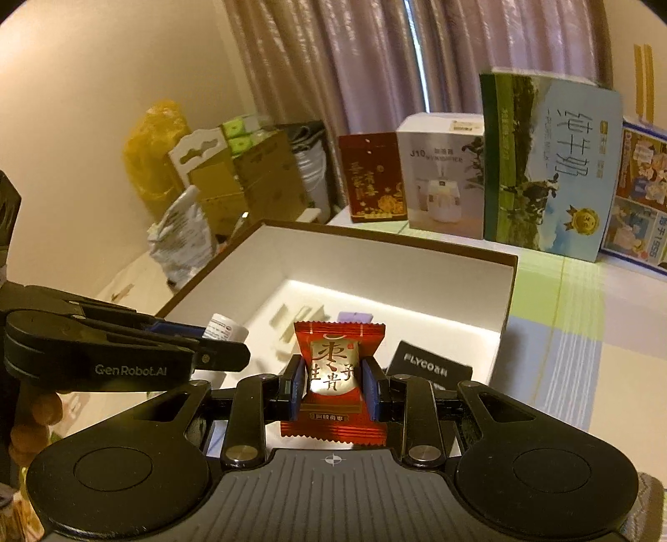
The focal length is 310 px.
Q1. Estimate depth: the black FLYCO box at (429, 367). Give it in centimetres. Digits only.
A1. 26.5

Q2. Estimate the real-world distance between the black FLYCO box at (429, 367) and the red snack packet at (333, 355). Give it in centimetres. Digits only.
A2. 16.2

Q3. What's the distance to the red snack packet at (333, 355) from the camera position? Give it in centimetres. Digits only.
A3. 13.4

